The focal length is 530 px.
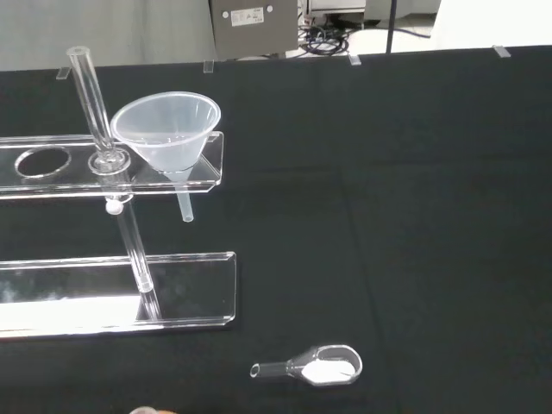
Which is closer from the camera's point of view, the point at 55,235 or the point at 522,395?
the point at 522,395

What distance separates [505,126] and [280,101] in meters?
0.35

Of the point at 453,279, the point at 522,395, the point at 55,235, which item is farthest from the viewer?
the point at 55,235

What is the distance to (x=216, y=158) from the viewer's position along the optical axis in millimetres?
462

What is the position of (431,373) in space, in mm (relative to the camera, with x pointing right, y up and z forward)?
(148, -161, 512)

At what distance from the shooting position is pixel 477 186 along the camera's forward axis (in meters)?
0.72

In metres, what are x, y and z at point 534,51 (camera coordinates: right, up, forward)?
(0.481, 0.296, 1.002)

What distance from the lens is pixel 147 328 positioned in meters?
0.55

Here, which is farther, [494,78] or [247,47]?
[247,47]

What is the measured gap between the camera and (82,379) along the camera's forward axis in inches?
20.03

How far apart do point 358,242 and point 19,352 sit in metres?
0.39

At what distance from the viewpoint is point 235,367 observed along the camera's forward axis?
1.694 feet

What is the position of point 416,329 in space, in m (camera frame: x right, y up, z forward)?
(0.142, -0.127, 0.548)

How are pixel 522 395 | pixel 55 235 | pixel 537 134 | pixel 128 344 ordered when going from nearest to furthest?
pixel 522 395, pixel 128 344, pixel 55 235, pixel 537 134

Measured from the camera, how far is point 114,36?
4.821 ft

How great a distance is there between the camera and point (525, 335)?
543 mm

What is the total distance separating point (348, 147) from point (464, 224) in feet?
0.68

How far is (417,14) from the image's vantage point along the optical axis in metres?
2.17

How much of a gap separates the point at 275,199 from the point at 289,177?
0.05 metres

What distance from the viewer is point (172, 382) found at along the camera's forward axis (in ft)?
1.66

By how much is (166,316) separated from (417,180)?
381 mm

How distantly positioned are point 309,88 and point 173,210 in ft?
1.18

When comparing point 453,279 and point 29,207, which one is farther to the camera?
point 29,207
